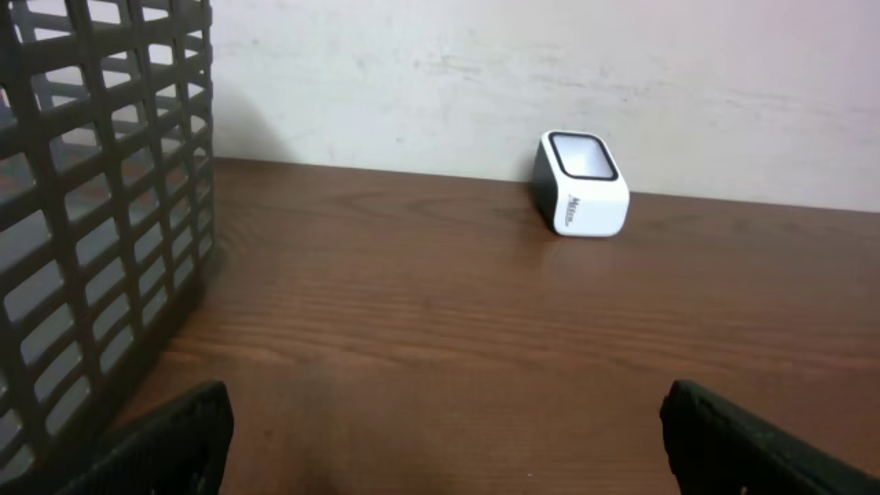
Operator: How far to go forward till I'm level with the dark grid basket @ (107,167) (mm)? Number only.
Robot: 120
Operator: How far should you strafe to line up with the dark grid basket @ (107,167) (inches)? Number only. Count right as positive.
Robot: -5.8
